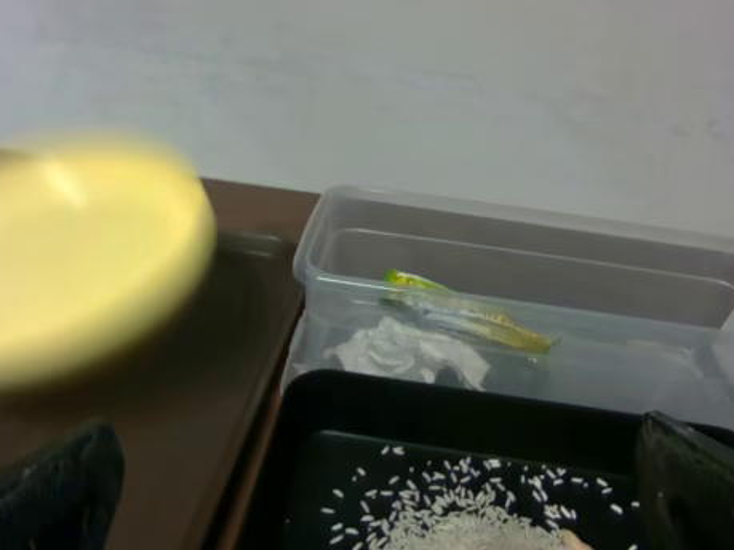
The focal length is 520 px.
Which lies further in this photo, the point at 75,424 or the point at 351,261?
the point at 351,261

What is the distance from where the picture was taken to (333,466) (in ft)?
0.958

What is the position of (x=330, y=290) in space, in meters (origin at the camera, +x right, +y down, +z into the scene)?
(-0.022, 0.009, 0.306)

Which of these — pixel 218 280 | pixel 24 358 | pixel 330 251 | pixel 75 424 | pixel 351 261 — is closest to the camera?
pixel 24 358

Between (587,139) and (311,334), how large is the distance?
0.391 metres

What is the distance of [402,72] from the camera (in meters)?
0.534

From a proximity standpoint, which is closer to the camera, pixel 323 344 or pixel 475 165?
pixel 323 344

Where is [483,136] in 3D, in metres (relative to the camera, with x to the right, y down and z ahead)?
(0.126, -0.149, 0.558)

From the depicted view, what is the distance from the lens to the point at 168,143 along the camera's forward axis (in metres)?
0.600

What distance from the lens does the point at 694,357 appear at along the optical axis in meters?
0.308

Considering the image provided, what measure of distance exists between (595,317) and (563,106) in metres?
0.321

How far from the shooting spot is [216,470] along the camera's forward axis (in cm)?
27.9

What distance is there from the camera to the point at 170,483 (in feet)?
0.887

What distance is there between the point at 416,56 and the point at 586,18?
0.539ft

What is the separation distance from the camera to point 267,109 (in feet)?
1.864

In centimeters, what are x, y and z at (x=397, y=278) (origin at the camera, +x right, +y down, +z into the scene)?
(2.2, 0.3, 36.9)

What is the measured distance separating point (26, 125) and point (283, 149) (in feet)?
1.018

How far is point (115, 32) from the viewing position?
0.544m

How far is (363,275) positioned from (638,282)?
0.209m

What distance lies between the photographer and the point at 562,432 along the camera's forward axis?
0.959 feet

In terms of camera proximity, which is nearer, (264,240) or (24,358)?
(24,358)

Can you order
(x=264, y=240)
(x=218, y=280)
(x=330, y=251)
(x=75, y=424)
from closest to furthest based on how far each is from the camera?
(x=75, y=424), (x=330, y=251), (x=218, y=280), (x=264, y=240)

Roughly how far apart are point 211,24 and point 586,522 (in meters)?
0.542
